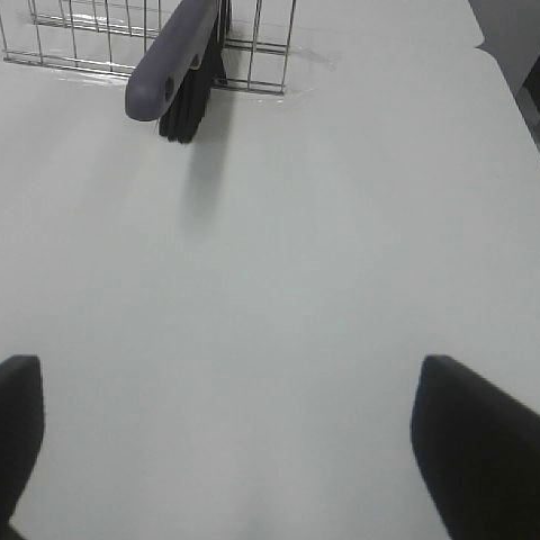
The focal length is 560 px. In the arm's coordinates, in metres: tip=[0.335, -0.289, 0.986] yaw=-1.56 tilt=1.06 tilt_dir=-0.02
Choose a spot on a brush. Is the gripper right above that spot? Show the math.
Brush: at (179, 68)
Where the gripper would land: below the picture
Offset right in the picture ≈ -0.023 m
Offset up in the picture ≈ 0.297 m
Picture right, in the arm's axes = (cos(yaw), sin(yaw)) = (cos(-1.56), sin(-1.56)) = (0.011, -1.000)
Picture up, in the arm's axes = (-sin(yaw), cos(yaw)) = (1.000, 0.011)
Move = offset right × picture right + offset up × picture up = -0.023 × (0.011, -1.000) + 0.297 × (1.000, 0.011) = (0.297, 0.026) m
New position = tip + move = (0.335, -0.289) + (0.297, 0.026) = (0.632, -0.263) m
Length of the move = √(0.297² + 0.026²) = 0.298 m
Lined up (within 0.02 m)? 0.298 ≥ 0.02, so no
